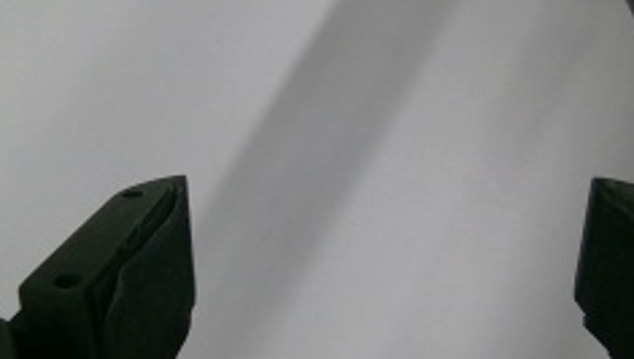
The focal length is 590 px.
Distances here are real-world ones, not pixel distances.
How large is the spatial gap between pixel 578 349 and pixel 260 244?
0.484ft

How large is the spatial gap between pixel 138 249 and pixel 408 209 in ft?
0.603

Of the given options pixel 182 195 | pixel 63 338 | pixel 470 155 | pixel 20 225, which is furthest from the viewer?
pixel 470 155

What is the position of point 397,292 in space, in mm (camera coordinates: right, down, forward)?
(35, 49, 248)

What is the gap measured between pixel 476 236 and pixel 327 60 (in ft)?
0.339

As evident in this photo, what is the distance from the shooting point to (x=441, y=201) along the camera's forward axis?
259 millimetres

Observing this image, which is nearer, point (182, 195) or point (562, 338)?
point (182, 195)

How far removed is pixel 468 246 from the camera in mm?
255

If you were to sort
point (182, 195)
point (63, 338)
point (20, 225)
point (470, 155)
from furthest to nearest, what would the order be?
point (470, 155)
point (20, 225)
point (182, 195)
point (63, 338)

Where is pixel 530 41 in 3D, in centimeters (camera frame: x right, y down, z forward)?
(10.2, -6.6, 27.9)

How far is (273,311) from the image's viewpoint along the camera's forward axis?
0.243m

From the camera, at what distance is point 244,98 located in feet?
0.863

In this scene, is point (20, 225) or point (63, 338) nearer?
point (63, 338)

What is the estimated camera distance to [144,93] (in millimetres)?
260

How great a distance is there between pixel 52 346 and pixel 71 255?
0.013 meters

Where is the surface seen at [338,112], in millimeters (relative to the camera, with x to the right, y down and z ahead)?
(10, -30, 265)

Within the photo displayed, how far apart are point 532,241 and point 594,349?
5.5 cm

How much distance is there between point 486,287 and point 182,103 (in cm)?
15.5

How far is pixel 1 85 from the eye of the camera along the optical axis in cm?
25.7

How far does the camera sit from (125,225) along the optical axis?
8.7 centimetres

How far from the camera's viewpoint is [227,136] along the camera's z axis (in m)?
0.259

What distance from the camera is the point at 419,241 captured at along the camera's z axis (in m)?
0.254
